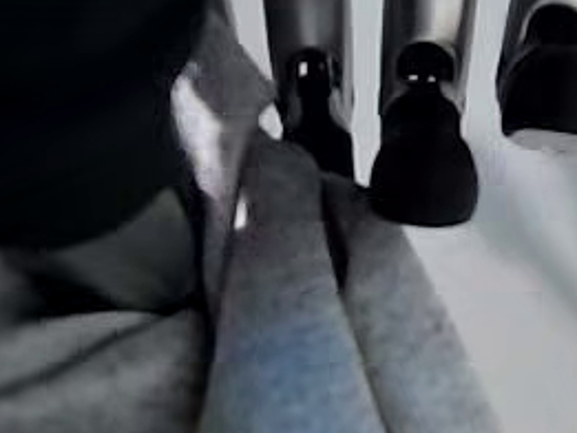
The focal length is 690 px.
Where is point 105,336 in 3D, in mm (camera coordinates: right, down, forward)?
(-22, 14, 86)

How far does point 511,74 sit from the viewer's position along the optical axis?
11.0 centimetres

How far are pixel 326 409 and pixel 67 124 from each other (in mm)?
43

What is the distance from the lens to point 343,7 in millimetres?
132

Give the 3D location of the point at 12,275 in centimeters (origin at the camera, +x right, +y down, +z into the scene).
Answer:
(-3.3, 0.7, 8.8)

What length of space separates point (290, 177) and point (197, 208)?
14mm

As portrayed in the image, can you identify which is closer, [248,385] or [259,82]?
[248,385]

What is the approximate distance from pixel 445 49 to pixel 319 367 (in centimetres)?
7.5

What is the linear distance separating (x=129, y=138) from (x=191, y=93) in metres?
0.023

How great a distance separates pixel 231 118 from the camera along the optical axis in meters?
0.108

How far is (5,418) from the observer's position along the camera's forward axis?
81 millimetres

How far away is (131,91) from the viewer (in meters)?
0.081

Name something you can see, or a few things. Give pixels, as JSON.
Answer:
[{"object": "fabric", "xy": [290, 409]}]

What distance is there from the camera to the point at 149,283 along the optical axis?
9.4 cm

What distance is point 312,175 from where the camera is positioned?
0.103 m

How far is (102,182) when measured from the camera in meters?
0.088
